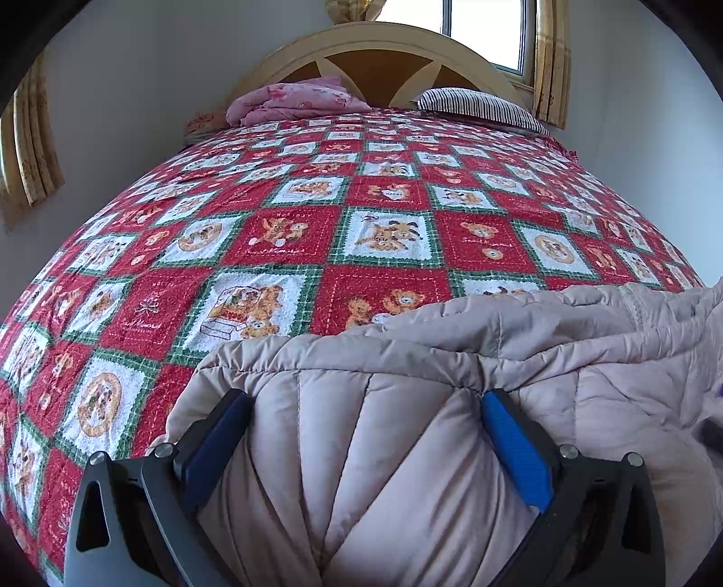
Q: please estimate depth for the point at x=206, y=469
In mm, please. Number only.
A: 63
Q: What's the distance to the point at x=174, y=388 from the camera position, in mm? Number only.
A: 126
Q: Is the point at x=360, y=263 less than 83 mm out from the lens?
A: no
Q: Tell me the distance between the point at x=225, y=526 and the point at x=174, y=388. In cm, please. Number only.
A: 9.2
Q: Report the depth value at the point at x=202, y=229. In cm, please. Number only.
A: 24.4
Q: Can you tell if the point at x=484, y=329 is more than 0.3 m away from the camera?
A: no
